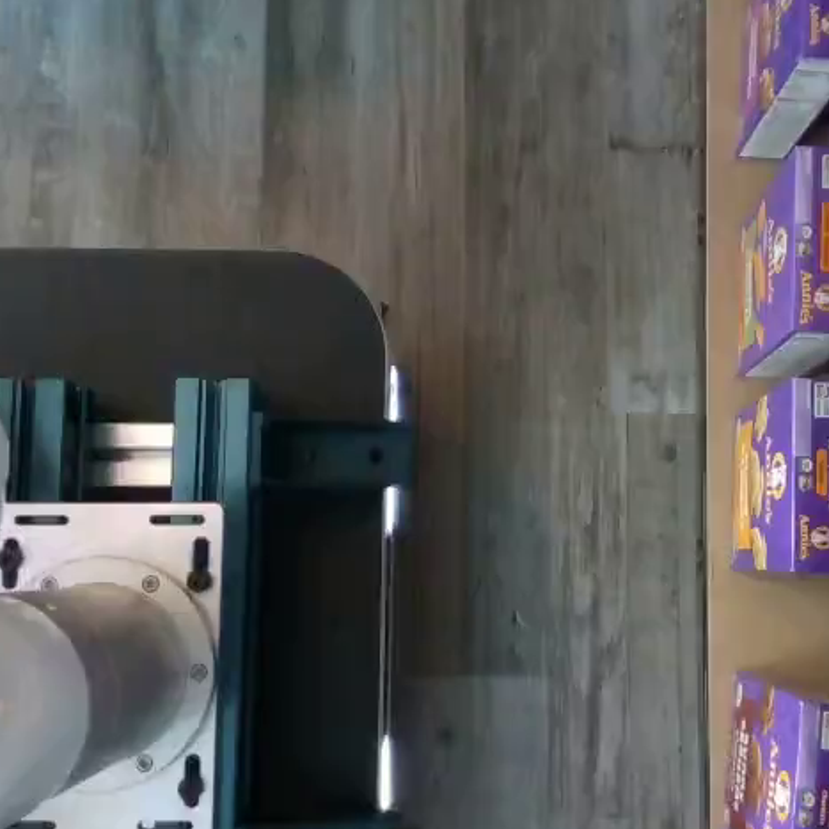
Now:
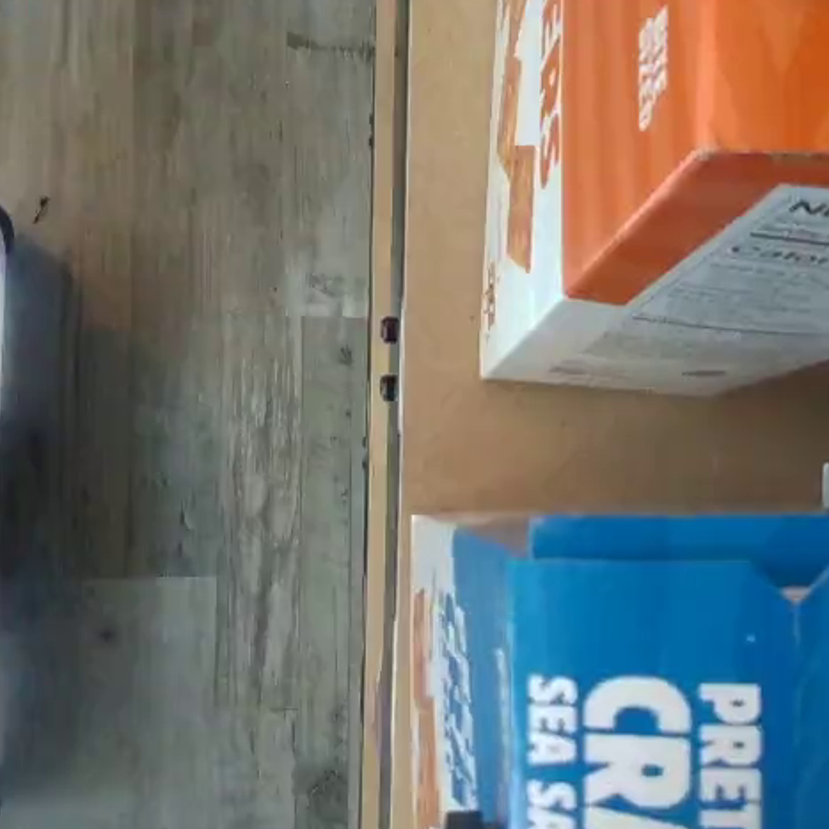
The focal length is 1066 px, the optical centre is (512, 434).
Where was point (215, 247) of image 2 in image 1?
[543, 349]
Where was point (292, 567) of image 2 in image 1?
[621, 669]
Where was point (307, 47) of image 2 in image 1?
[629, 149]
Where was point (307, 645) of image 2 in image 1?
[640, 751]
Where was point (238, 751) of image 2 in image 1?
out of view
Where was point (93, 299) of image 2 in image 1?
[429, 402]
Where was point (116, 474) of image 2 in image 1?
[452, 574]
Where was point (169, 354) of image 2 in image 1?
[500, 454]
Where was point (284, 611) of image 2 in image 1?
[616, 715]
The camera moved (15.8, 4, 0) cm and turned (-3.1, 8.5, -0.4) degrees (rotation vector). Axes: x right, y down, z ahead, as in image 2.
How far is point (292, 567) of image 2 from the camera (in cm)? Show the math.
Match in image 1: (621, 669)
Lens distortion: small
With the camera's turn undone = (621, 669) rotated by (3.1, -8.5, 0.4) degrees = (461, 608)
Shift in x = 461 - 292 = 169 px
Pixels from centre = 461 - 512 = -51 px
Depth = (focal length · move right - pixels from centre · move ahead) / shift = (1066 · 15.8 - (-51) · 0) / 169 = (16842.8 - 0) / 169 = 16842.8 / 169 = 99.7 cm
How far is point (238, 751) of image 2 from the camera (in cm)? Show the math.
Match in image 1: out of view, so can't triangulate
Depth by eye ≈ 98.9 cm
